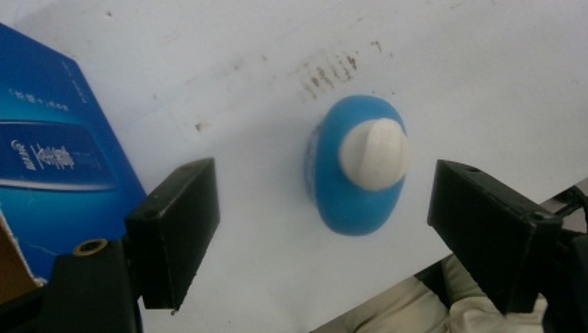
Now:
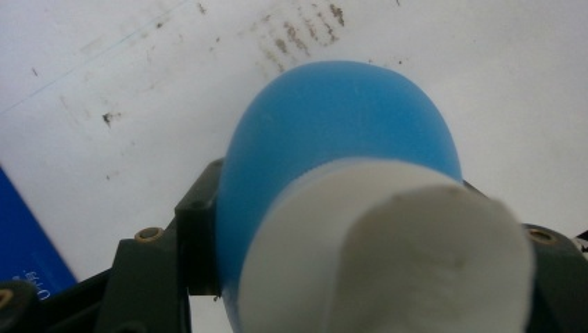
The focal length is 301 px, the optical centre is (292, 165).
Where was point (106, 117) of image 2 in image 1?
[197, 126]
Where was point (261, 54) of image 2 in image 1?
[302, 87]
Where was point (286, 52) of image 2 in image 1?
[318, 85]
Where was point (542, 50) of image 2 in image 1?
[488, 86]
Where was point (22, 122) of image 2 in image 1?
[143, 129]
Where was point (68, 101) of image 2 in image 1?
[174, 115]
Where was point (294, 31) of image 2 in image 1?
[324, 72]
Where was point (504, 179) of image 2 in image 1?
hidden
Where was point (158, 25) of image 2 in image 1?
[235, 68]
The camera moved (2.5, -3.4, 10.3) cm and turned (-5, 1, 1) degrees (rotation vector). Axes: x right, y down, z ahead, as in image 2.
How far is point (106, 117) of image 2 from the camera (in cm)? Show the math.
Match in image 1: (197, 126)
Lens distortion: small
Without the rotation = (197, 126) rotated by (5, -1, -1) degrees = (189, 100)
Parallax in x = 189 − 106 = 83 px
Pixels from centre = 189 − 292 = -103 px
Depth = (focal length × move right − pixels from centre × move ahead) / parallax = (301 × 2.5 − (-103) × 10.3) / 83 = (752.5 − (-1060.9)) / 83 = 1813.4 / 83 = 21.8 cm
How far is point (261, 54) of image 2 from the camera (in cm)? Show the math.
Match in image 1: (302, 87)
Lens distortion: small
Without the rotation = (302, 87) rotated by (5, -1, -1) degrees = (295, 58)
Parallax in x = 295 − 261 = 34 px
Pixels from centre = 295 − 292 = 3 px
Depth = (focal length × move right − pixels from centre × move ahead) / parallax = (301 × 2.5 − 3 × 10.3) / 34 = (752.5 − 30.9) / 34 = 721.6 / 34 = 21.2 cm
